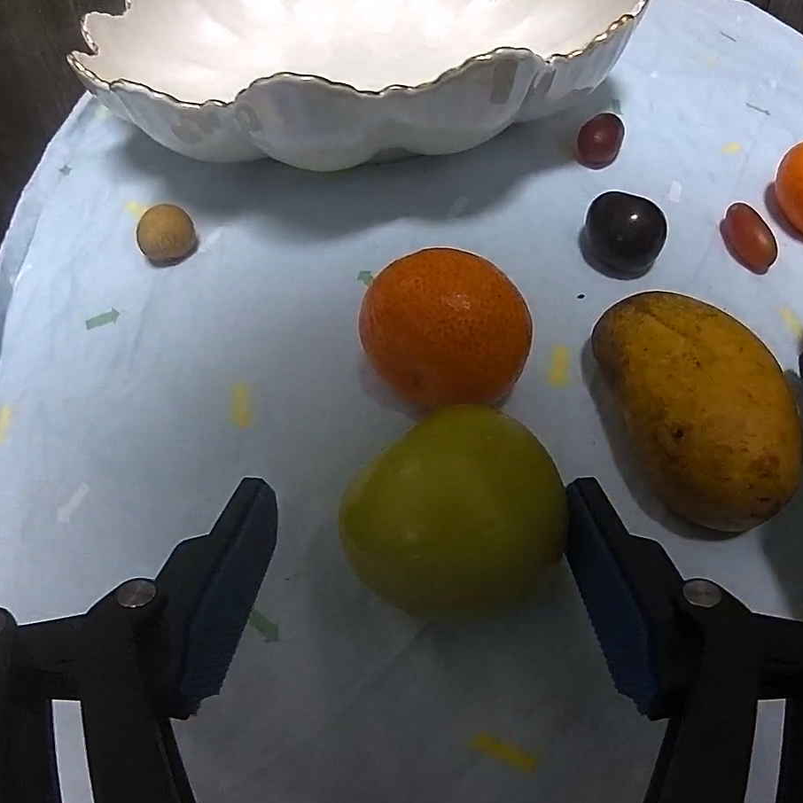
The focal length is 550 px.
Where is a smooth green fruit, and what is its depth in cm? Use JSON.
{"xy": [456, 522], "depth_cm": 9.2}
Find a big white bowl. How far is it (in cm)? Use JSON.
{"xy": [386, 35], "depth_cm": 29.8}
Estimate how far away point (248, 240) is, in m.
0.198
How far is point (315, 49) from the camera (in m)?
0.293
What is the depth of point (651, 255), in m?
0.172
